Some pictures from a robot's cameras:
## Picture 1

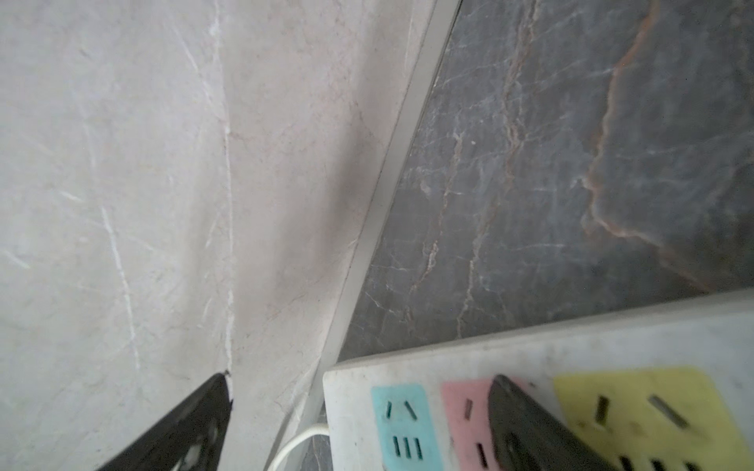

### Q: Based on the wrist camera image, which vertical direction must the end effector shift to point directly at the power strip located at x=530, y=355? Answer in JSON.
{"result": "up"}

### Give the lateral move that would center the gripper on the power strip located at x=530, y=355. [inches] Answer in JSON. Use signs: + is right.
{"right_in": 2.3}

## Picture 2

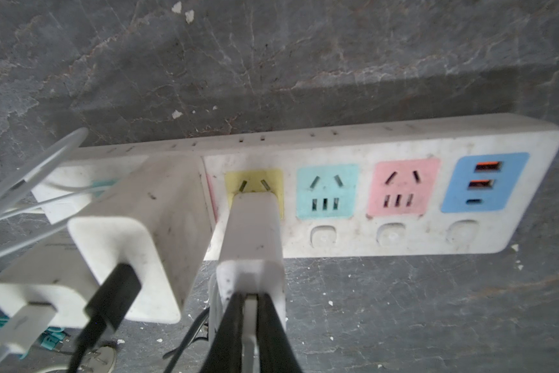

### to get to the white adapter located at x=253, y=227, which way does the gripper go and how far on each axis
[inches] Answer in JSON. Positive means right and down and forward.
{"right_in": 0.0, "down_in": -1.0, "forward_in": 0.6}

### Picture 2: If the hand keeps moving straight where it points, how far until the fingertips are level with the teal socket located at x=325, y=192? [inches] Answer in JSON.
{"result_in": 1.9}

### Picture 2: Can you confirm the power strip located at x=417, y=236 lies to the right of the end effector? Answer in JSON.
{"result": true}

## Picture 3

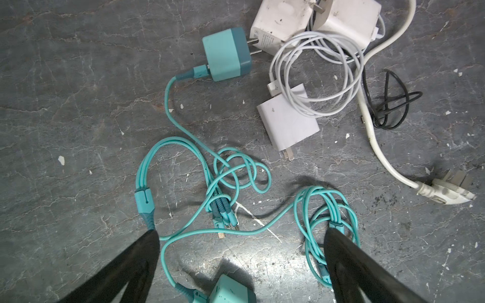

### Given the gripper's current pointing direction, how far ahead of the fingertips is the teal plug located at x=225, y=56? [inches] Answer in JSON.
{"result_in": 5.4}

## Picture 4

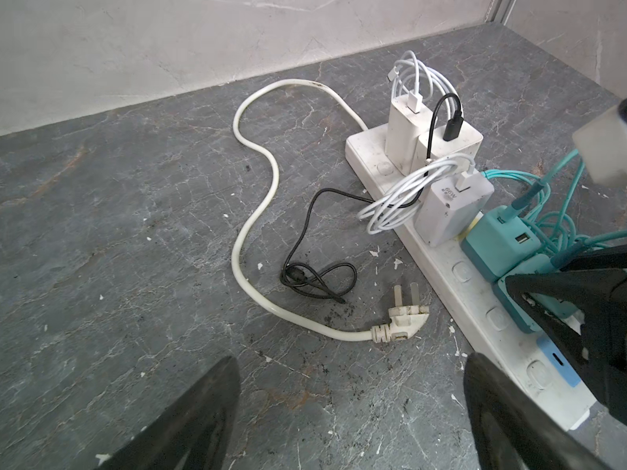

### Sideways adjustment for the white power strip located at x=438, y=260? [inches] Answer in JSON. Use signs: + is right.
{"right_in": 3.0}

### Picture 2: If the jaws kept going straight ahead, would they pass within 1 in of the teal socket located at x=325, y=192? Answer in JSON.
{"result": false}

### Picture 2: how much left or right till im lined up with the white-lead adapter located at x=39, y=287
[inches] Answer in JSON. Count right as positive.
{"right_in": -3.2}

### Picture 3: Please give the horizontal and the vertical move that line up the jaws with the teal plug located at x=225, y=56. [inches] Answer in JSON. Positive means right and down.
{"right_in": -0.7, "down_in": -3.3}

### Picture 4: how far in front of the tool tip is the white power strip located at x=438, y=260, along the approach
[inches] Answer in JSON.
{"result_in": 5.3}

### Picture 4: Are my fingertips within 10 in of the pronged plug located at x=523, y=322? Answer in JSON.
{"result": true}

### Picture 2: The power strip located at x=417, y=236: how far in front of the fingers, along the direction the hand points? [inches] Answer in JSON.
{"result_in": 1.8}

